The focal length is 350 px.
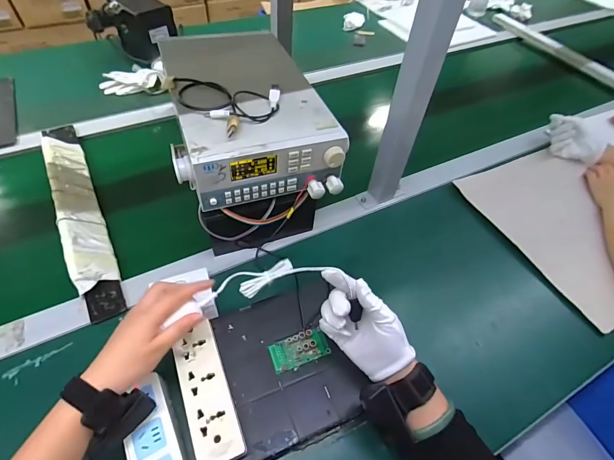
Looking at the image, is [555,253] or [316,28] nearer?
[555,253]

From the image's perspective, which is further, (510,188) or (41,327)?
(510,188)

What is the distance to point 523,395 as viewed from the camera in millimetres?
529

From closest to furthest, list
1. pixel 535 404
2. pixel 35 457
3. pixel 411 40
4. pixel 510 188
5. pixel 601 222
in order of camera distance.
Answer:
pixel 35 457 → pixel 411 40 → pixel 535 404 → pixel 601 222 → pixel 510 188

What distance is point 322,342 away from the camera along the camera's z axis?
1.576 ft

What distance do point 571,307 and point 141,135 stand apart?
91.6 cm

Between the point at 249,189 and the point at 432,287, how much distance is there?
36.6 cm

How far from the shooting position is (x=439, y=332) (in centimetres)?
57.4

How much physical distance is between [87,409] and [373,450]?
0.318 m

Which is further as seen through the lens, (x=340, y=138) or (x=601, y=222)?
(x=601, y=222)

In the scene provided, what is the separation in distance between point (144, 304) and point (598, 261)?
753 millimetres

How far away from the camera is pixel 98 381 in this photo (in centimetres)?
34.5

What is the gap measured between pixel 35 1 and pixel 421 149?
2.053 metres

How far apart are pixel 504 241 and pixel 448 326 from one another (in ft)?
0.648

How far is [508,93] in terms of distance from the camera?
4.492 feet

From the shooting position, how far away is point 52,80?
87.3 cm

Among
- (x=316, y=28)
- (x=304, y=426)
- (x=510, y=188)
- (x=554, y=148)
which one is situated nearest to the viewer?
(x=304, y=426)

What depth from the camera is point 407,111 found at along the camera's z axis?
1.708 feet

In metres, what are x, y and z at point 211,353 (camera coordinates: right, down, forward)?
(-0.120, 0.157, 0.438)

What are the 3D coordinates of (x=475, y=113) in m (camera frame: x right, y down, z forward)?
(0.760, -0.525, 1.558)

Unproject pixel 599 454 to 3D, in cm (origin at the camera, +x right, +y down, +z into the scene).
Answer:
(61.4, 47.0, 72.5)

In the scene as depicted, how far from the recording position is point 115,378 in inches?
13.78

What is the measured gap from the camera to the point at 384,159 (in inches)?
24.07
